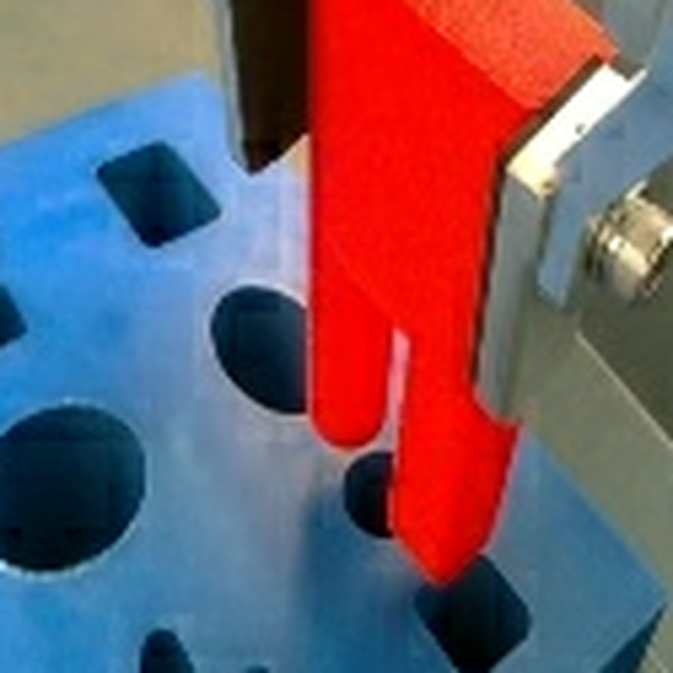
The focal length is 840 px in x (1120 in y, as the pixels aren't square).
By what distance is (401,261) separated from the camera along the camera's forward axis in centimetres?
14.0

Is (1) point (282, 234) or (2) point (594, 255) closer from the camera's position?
(2) point (594, 255)

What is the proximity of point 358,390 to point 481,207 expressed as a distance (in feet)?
0.244

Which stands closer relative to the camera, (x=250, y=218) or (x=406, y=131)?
(x=406, y=131)

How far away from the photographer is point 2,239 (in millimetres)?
267

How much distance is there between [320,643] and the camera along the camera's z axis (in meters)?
0.188

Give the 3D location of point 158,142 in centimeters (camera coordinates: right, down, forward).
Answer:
(-6.3, -5.1, 30.3)

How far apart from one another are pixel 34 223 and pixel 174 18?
215mm

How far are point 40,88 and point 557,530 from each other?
0.314m

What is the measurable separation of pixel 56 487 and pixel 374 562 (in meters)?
0.096

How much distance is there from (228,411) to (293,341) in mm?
42

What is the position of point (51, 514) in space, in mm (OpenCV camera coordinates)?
(-82, 39, 242)

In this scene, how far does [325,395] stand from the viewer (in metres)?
0.192

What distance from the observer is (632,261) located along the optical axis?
100 millimetres

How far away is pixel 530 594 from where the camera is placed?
7.82 inches

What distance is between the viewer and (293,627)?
19.1cm

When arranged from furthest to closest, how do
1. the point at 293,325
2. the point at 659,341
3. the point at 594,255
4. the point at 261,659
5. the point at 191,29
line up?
the point at 191,29
the point at 659,341
the point at 293,325
the point at 261,659
the point at 594,255

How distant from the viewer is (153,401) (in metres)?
0.230

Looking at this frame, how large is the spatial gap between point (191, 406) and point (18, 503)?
5.2 cm

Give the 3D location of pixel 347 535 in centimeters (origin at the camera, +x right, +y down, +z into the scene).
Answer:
(0.3, 3.7, 20.6)

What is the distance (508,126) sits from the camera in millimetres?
109

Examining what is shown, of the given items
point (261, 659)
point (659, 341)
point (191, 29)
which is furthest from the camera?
point (191, 29)

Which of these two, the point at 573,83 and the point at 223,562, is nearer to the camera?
the point at 573,83
